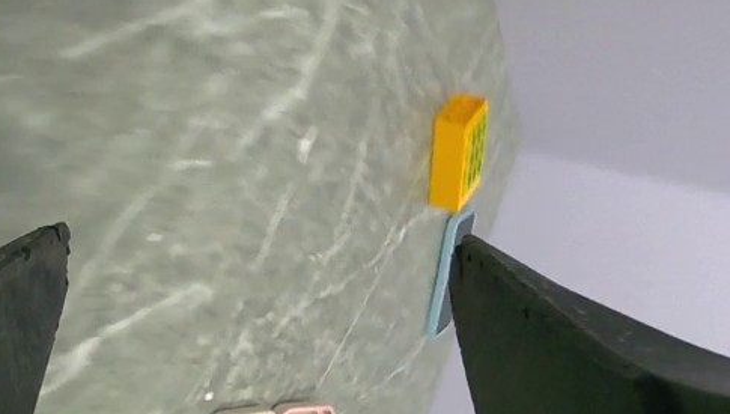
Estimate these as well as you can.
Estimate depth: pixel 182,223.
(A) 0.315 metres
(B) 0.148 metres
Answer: A
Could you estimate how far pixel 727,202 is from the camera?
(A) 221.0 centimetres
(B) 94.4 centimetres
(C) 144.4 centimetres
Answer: B
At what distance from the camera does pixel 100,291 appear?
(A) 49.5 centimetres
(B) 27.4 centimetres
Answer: B
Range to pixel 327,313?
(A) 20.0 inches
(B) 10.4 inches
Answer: A
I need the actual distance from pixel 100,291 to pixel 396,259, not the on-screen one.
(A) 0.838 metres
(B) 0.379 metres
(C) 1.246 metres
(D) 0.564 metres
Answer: B
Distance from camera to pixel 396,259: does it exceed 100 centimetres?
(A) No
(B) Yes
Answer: A
